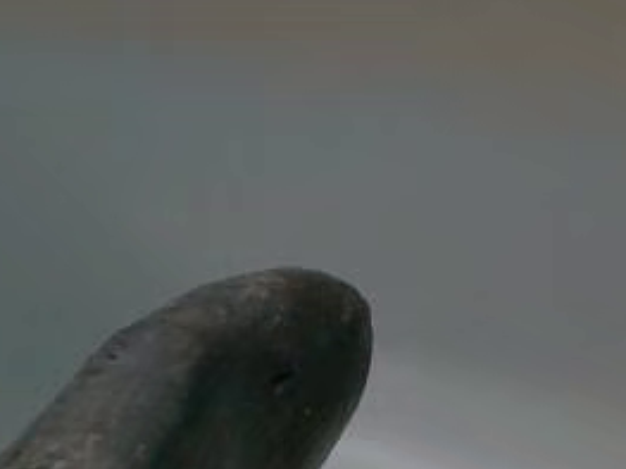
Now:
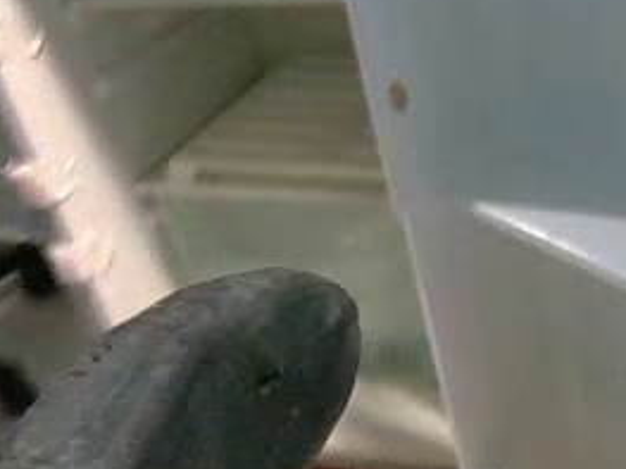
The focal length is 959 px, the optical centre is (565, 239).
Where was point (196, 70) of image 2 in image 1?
out of view
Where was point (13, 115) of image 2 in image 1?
out of view
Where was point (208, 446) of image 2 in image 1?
on the gripper
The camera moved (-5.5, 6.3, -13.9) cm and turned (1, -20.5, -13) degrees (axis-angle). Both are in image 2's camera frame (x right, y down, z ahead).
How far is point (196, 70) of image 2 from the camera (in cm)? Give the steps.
Same point in image 1: out of view, so can't triangulate
Depth by eye: about 95.2 cm
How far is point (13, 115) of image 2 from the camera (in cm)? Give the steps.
Same point in image 1: out of view, so can't triangulate
Depth by eye: about 77.1 cm
